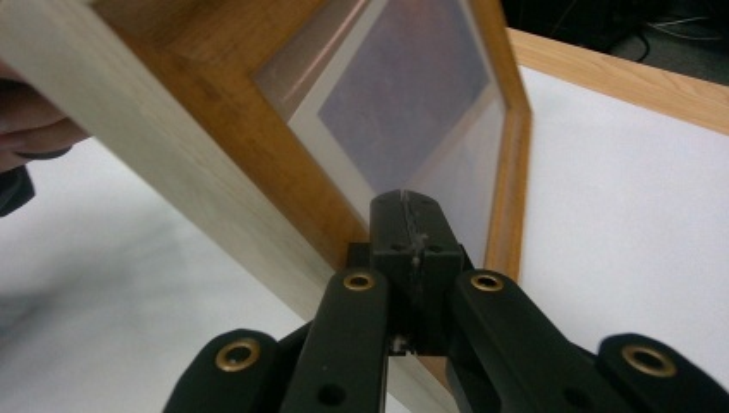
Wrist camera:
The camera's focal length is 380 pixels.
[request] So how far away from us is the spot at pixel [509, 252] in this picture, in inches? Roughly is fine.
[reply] 9 inches
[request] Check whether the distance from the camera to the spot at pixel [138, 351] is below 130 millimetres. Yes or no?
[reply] no
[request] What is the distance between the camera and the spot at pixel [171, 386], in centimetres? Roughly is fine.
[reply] 21 centimetres
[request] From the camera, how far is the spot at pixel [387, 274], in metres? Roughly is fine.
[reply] 0.08 metres
